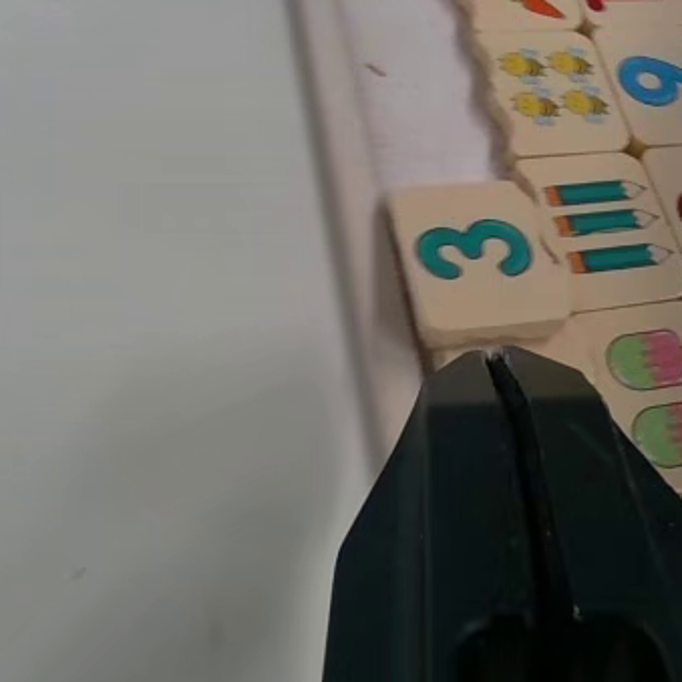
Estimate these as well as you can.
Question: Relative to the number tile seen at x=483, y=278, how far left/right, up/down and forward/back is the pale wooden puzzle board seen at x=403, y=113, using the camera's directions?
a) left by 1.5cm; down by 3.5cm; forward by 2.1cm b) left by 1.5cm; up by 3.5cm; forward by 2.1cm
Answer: b) left by 1.5cm; up by 3.5cm; forward by 2.1cm

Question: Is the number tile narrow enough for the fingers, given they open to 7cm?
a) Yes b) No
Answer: a) Yes

